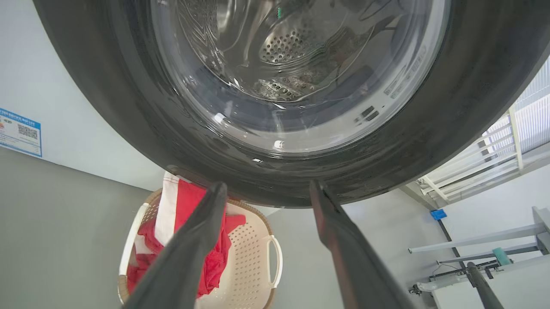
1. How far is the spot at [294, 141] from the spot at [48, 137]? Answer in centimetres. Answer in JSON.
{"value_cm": 39.2}
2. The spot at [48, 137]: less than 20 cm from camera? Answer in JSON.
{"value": false}
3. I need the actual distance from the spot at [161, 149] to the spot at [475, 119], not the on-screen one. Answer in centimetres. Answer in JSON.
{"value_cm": 38.8}
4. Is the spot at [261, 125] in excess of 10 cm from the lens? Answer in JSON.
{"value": true}
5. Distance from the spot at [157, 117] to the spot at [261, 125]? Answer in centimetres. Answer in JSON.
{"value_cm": 14.8}
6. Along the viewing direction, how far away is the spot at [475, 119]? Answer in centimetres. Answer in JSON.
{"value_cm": 23.0}
